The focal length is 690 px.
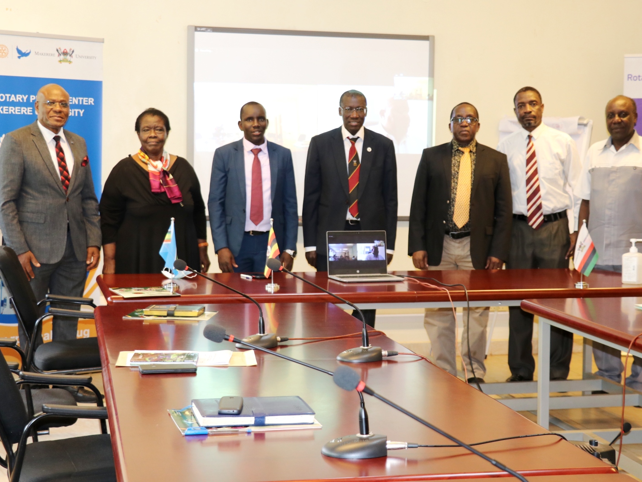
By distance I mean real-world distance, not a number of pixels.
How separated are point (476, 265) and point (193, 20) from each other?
288 cm

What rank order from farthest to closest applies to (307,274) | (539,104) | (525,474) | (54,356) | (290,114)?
(290,114) → (539,104) → (307,274) → (54,356) → (525,474)

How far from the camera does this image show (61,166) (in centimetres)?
413

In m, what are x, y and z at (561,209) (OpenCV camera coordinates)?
(1.56, -0.21, 4.42)

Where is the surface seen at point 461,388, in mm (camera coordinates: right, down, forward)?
(368, 385, 1793)

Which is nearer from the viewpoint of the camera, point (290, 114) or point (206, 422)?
point (206, 422)

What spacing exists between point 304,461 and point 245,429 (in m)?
0.20

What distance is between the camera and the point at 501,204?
435cm

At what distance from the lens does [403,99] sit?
18.5ft

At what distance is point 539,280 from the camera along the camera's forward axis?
12.2 feet

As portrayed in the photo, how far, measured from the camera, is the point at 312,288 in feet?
11.1

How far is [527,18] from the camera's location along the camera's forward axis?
19.0ft

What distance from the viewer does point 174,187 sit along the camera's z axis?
4173mm

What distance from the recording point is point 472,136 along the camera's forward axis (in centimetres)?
447

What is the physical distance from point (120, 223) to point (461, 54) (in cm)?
314

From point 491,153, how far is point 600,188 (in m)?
0.75

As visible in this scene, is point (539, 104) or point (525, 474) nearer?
point (525, 474)

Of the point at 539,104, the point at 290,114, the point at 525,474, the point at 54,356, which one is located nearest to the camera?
the point at 525,474

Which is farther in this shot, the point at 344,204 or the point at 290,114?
the point at 290,114

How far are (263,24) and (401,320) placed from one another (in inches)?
103

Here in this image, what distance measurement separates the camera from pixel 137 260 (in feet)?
13.6

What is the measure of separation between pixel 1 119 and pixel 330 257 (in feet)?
8.77

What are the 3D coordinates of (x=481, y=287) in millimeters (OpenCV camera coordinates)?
(801, 233, 3414)
